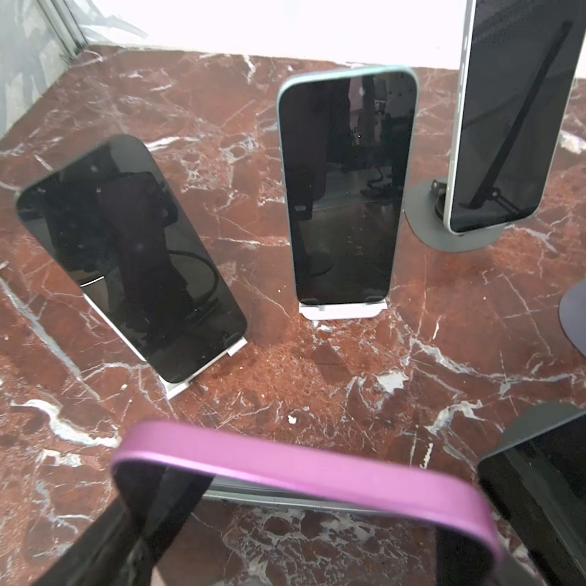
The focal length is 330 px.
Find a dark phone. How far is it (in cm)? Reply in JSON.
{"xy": [104, 214], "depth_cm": 17.9}
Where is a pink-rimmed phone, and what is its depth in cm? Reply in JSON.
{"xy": [263, 462], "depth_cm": 5.4}
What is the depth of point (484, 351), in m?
0.244
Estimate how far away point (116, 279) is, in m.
0.195
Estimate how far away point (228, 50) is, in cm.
51.1
